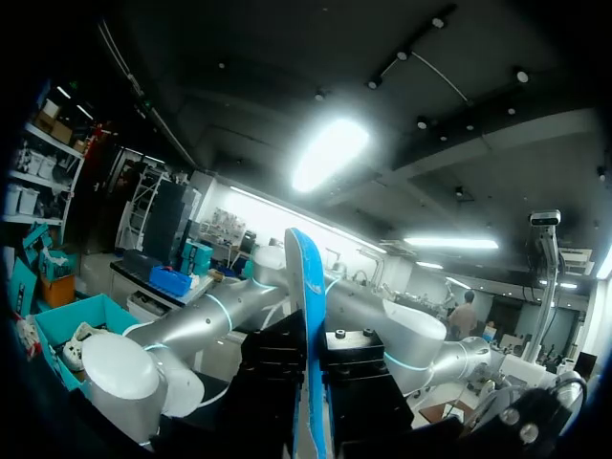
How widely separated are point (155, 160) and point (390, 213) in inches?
190.38

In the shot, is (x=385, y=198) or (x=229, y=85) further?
(x=385, y=198)

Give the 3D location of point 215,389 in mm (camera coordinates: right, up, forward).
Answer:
(-354, -562, 511)

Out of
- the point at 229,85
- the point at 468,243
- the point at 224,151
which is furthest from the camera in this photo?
the point at 224,151

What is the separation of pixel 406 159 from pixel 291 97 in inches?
56.13

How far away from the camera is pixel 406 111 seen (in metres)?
1.451

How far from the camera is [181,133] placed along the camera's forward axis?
9.100 feet

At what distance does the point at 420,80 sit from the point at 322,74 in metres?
0.842

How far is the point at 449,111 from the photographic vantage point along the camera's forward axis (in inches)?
47.08

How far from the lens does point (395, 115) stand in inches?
61.28

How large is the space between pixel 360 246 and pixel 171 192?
396.6 centimetres

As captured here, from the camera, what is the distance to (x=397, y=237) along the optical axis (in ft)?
13.908

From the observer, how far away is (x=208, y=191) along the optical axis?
381.3 cm

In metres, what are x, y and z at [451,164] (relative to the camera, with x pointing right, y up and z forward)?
(1.606, 0.815, 1.826)

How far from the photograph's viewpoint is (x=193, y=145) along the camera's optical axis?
3145mm

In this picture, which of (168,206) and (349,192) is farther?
(349,192)

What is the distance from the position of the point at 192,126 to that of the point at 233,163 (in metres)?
1.174

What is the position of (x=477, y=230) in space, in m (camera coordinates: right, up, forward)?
(3.001, 0.083, 2.774)

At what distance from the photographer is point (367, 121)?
1783 mm

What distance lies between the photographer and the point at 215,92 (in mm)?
1796

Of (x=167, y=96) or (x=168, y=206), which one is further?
(x=167, y=96)

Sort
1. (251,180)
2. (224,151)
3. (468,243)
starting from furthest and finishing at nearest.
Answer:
(251,180) > (224,151) > (468,243)

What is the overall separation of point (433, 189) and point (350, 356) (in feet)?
9.768
